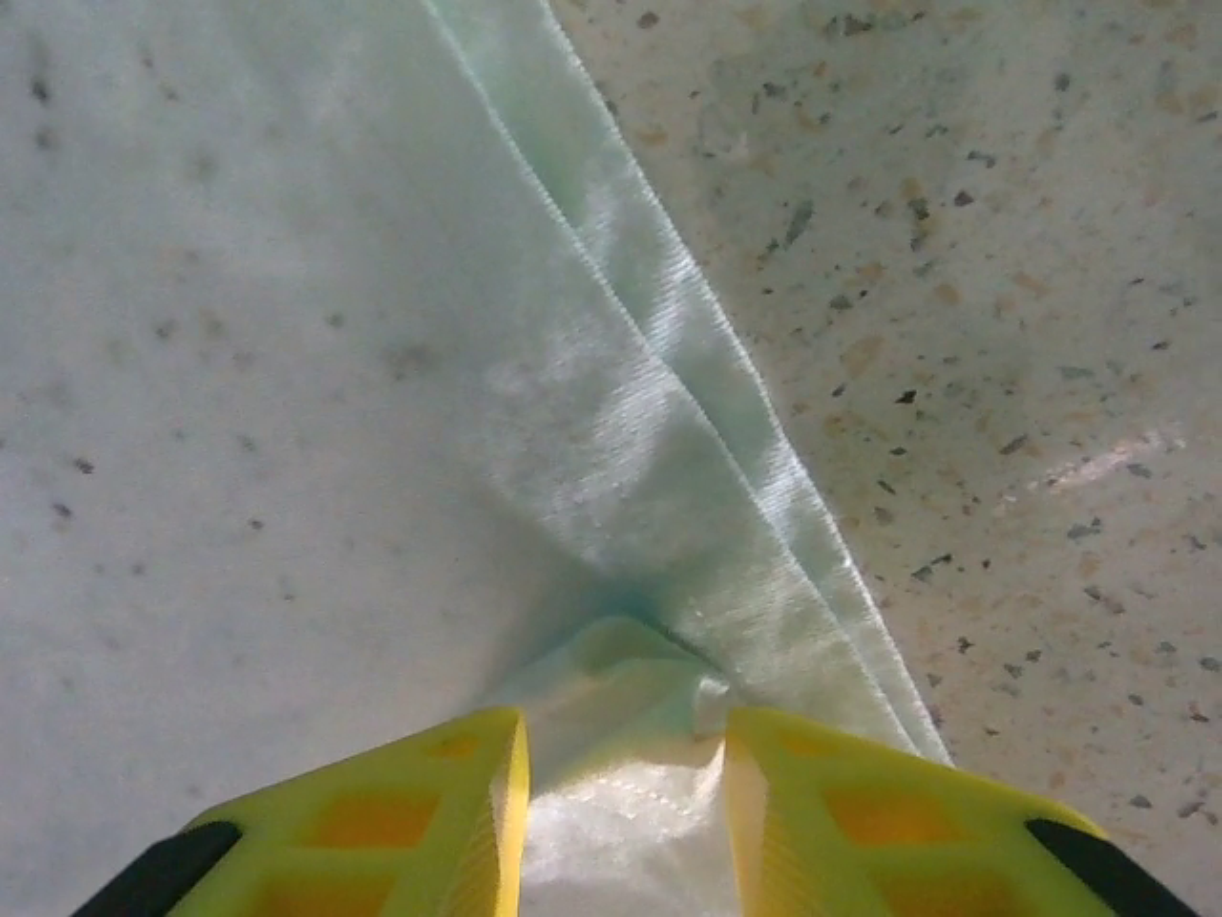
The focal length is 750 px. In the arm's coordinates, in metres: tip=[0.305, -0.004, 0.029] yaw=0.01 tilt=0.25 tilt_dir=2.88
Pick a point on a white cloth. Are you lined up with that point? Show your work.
White cloth: at (354, 247)
Where the gripper would land: (648, 672)
Error right in the image: about -0.040 m
Error up in the image: about 0.057 m
Image right, in the arm's axes = (cos(yaw), sin(yaw)) = (cos(0.01), sin(0.01)) = (1.000, 0.010)
Image up, in the arm's axes = (-sin(yaw), cos(yaw)) = (-0.010, 1.000)
Move = error right * image right + error up * image up = -0.040 * (1.000, 0.010) + 0.057 * (-0.010, 1.000) = (-0.041, 0.057) m
Target = tip + move = (0.305, -0.004) + (-0.041, 0.057) = (0.264, 0.053) m
Length of the move = sqrt((-0.041)^2 + 0.057^2) = 0.070 m
Lined up (within 0.02 m)? 0.070 >= 0.02, so no
